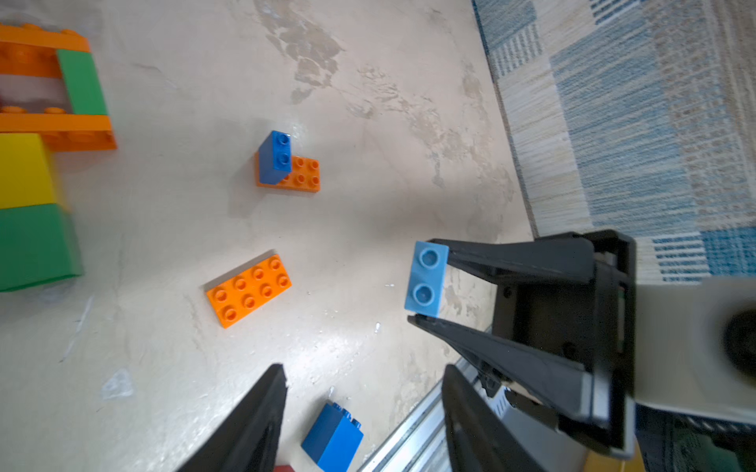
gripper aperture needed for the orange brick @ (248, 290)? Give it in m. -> The true width of the orange brick @ (248, 290) is 0.032 m.
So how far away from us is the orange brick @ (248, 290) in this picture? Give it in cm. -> Measured from the camera, the orange brick @ (248, 290) is 22.5 cm away.
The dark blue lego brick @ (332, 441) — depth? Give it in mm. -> From the viewpoint of this photo, the dark blue lego brick @ (332, 441) is 222 mm away.
